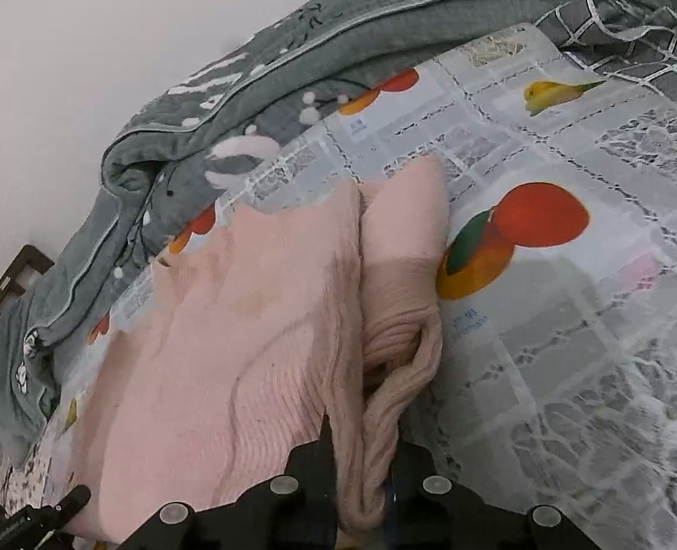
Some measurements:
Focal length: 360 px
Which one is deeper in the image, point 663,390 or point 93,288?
point 93,288
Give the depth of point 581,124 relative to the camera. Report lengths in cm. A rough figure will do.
17 cm
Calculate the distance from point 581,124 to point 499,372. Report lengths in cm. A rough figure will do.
17 cm
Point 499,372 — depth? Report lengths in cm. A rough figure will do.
11 cm
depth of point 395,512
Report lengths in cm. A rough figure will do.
7 cm
